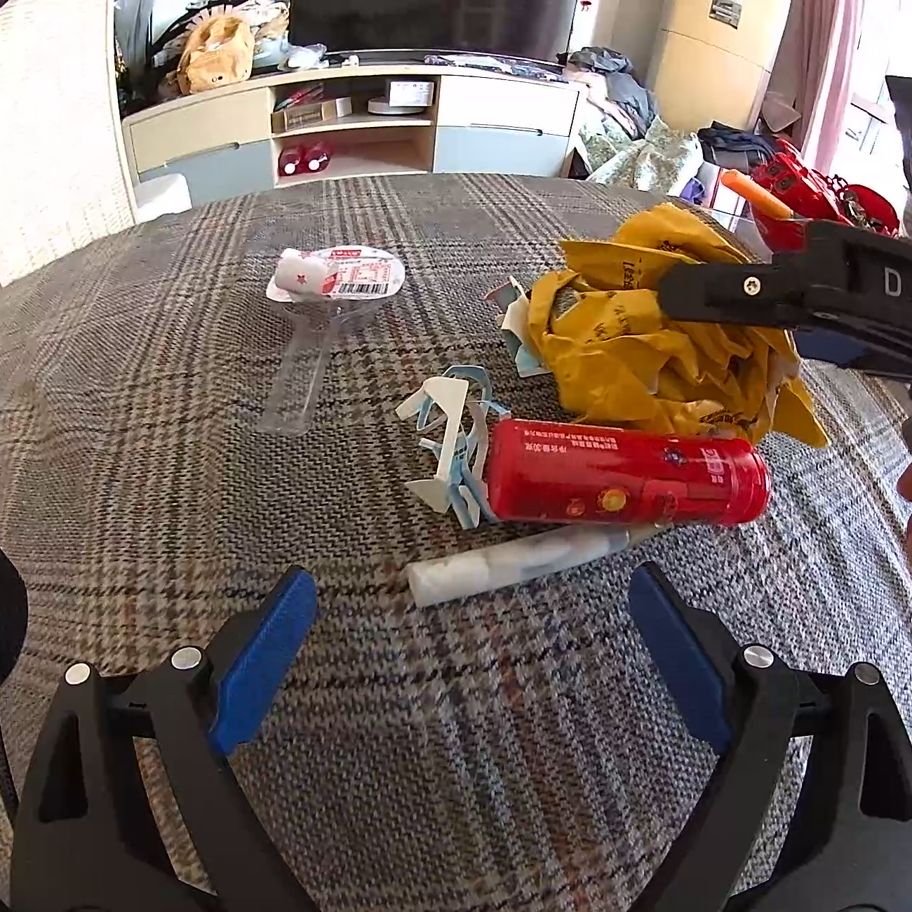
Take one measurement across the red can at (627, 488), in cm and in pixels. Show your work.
True size ≈ 2.7 cm
Endpoints: (626, 523), (630, 430)
Size in pixels = √((630 − 626)² + (523 − 430)²) = 93 px
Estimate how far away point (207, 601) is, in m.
0.111
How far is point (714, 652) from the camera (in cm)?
7.0
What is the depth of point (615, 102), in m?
1.172
